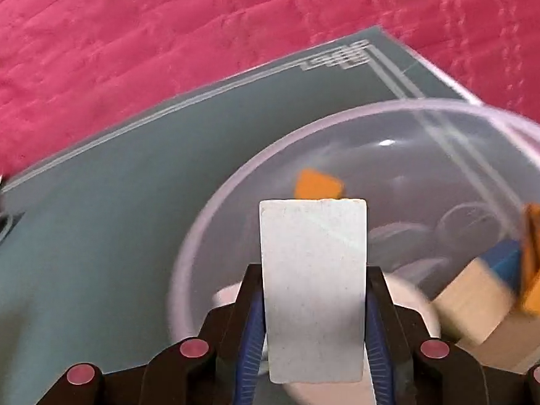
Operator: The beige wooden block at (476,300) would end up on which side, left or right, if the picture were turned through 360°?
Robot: right
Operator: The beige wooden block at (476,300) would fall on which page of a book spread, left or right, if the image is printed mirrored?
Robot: left
